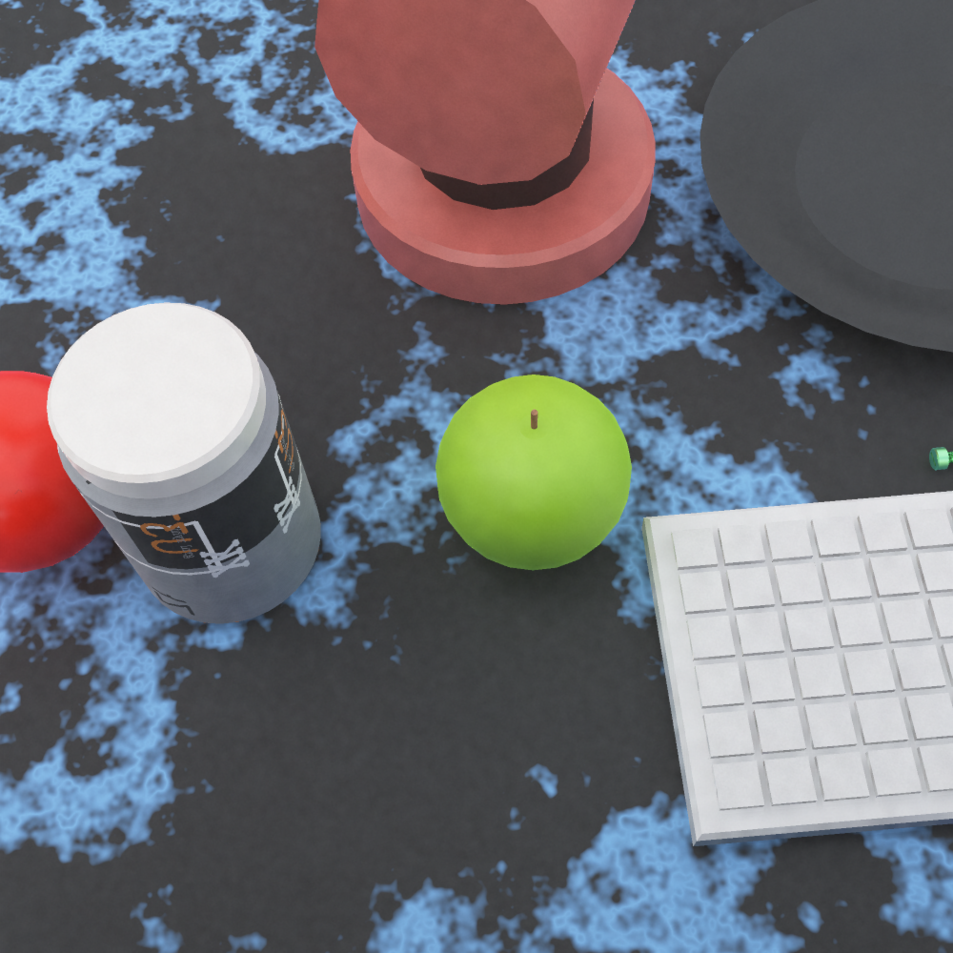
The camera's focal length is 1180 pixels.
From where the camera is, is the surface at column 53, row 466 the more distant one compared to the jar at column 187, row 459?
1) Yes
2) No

1

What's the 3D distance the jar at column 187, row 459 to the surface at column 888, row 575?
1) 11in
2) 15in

1

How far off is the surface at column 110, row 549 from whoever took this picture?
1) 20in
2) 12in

1

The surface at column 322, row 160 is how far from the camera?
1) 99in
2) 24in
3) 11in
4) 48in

2

